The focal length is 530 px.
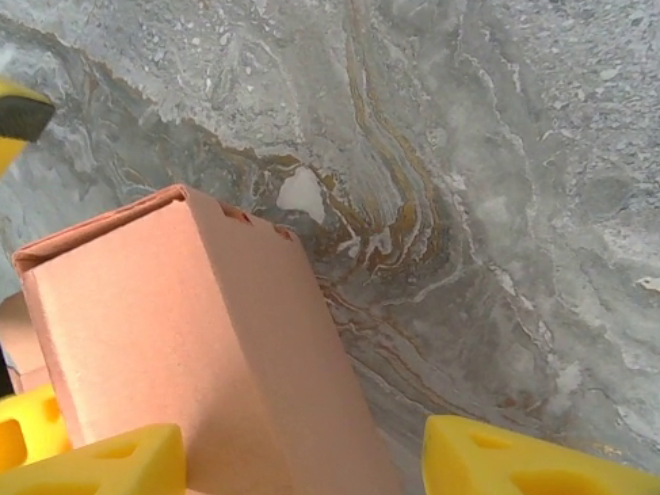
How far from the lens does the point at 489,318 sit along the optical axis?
16.5 cm

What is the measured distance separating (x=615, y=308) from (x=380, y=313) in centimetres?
7.1

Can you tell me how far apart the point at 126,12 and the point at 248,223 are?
0.520 ft

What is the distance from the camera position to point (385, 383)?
18.5 cm

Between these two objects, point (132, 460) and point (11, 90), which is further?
point (11, 90)

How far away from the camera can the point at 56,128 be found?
10.63 inches

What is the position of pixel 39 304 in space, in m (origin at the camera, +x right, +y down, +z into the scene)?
(-0.058, 0.011, 0.102)

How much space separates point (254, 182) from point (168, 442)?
0.446 feet

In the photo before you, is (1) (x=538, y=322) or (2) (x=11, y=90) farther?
(1) (x=538, y=322)

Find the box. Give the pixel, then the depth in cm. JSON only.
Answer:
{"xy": [214, 350], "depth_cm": 9.7}

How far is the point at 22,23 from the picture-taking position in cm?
27.8

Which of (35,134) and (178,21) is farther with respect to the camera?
(178,21)

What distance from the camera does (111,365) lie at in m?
0.099

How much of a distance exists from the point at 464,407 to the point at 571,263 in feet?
0.184

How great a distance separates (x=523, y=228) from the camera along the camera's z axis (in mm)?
158

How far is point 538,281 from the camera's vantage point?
15.7 cm

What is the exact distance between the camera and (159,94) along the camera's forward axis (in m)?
0.229

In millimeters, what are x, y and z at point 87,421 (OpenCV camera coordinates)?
(-47, 34, 99)
